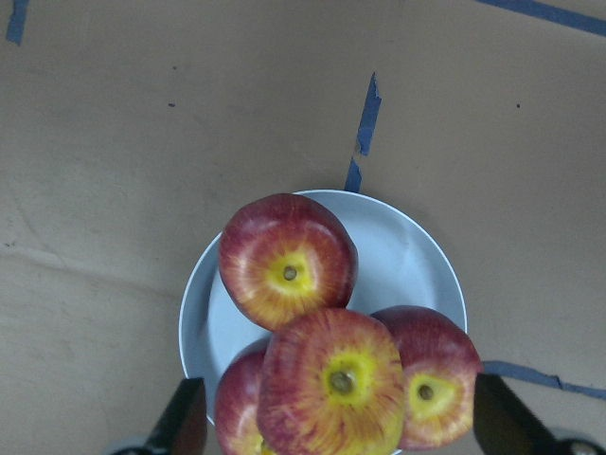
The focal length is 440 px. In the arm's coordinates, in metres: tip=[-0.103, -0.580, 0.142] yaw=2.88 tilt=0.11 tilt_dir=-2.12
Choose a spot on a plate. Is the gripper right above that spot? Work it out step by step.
Plate: pixel (407, 256)
Where the gripper would land: (334, 374)
Offset right in the image ≈ 0.058 m
Offset up in the image ≈ 0.039 m
Image right, in the arm's axes = (cos(yaw), sin(yaw)) = (cos(2.88), sin(2.88)) = (-0.966, 0.259)
Image up, in the arm's axes = (-sin(yaw), cos(yaw)) = (-0.259, -0.966)
Move = offset right × image right + offset up × image up = 0.058 × (-0.966, 0.259) + 0.039 × (-0.259, -0.966) = (-0.066, -0.023) m
New position = tip + move = (-0.103, -0.580) + (-0.066, -0.023) = (-0.169, -0.603) m
Length of the move = √((-0.066)² + (-0.023)²) = 0.070 m
Lined up (within 0.02 m)? 0.070 ≥ 0.02, so no
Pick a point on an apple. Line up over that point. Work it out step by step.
Apple: pixel (331, 383)
Where the gripper would land: (334, 374)
Offset right in the image ≈ 0.000 m
Offset up in the image ≈ -0.003 m
Image right, in the arm's axes = (cos(yaw), sin(yaw)) = (cos(2.88), sin(2.88)) = (-0.966, 0.259)
Image up, in the arm's axes = (-sin(yaw), cos(yaw)) = (-0.259, -0.966)
Move = offset right × image right + offset up × image up = 0.000 × (-0.966, 0.259) + (-0.003) × (-0.259, -0.966) = (0.001, 0.003) m
New position = tip + move = (-0.103, -0.580) + (0.001, 0.003) = (-0.102, -0.577) m
Length of the move = √(0.001² + 0.003²) = 0.003 m
Lined up before moving (within 0.02 m)? 0.003 < 0.02, so yes
